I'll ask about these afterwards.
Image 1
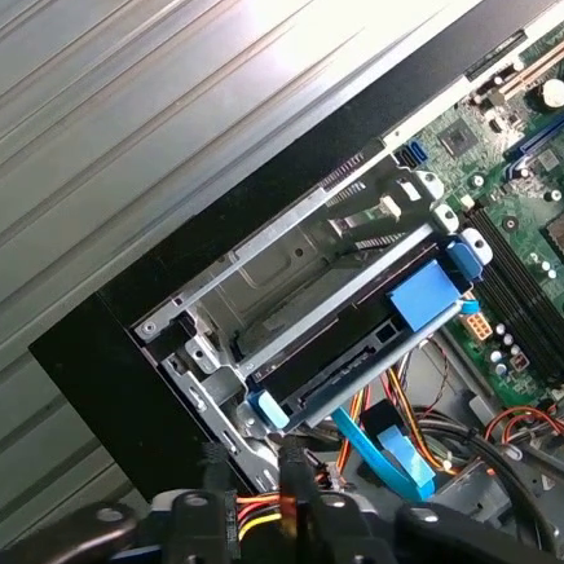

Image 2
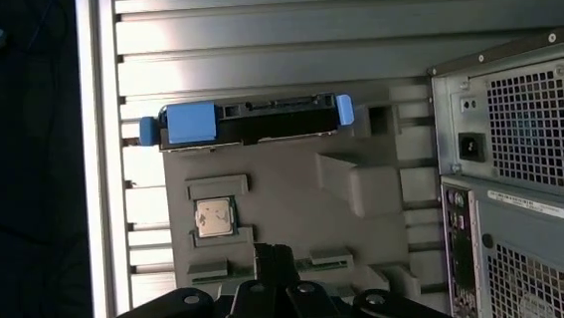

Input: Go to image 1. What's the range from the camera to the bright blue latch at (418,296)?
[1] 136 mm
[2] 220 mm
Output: [2] 220 mm
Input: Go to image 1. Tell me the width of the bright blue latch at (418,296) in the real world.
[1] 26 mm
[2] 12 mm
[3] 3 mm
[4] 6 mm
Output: [1] 26 mm
